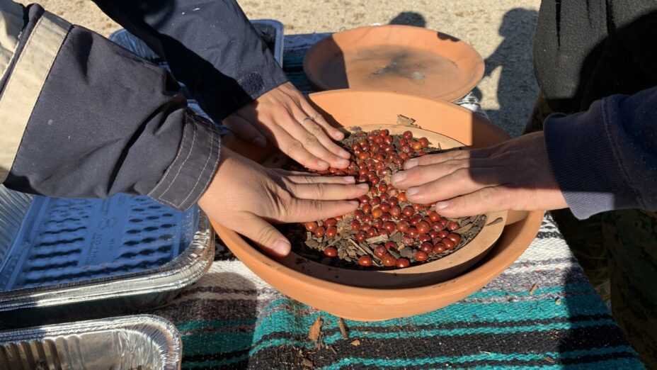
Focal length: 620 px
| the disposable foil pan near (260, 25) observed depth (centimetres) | 103.2 |
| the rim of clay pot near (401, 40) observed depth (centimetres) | 105.6 |
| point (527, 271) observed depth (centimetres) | 67.2 |
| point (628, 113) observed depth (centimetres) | 51.6 |
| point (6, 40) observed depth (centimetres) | 46.1 |
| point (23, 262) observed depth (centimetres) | 67.9 |
